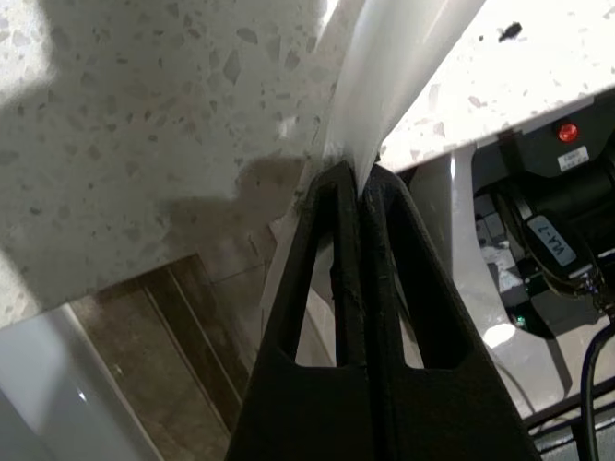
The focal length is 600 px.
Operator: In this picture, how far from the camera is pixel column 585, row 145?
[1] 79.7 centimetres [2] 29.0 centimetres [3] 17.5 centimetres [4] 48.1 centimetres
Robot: 1
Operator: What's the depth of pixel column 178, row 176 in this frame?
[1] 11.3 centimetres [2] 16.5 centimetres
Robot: 2
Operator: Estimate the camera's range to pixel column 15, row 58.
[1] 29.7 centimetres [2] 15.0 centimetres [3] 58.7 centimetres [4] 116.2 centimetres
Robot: 2
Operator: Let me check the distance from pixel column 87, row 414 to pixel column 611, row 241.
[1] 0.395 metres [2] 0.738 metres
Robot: 2
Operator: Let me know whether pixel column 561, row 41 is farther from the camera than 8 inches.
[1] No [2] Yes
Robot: 1
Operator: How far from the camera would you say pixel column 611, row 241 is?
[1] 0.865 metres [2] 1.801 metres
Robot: 1
